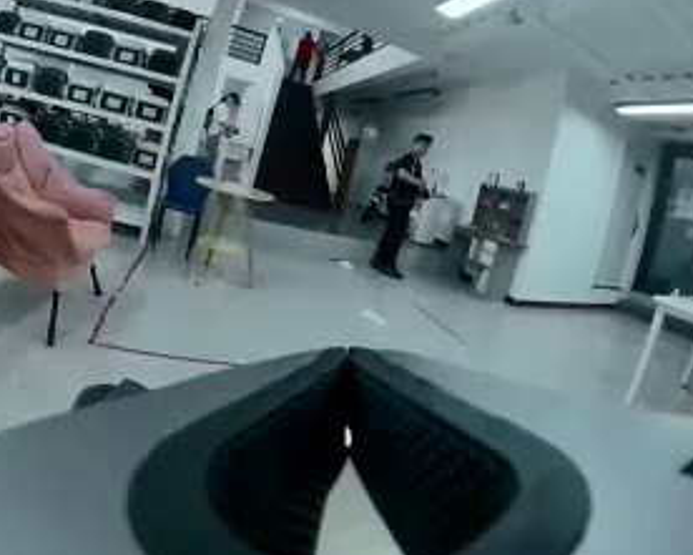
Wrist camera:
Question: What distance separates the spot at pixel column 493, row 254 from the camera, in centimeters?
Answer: 410.0

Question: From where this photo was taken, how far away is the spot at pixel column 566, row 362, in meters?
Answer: 2.866

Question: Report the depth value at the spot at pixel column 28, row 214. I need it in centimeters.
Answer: 129.1

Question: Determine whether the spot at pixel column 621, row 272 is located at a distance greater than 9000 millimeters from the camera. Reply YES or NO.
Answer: NO

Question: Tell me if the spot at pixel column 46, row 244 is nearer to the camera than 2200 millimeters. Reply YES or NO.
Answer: YES

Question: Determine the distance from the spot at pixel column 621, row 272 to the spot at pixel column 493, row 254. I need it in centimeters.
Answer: 255.0

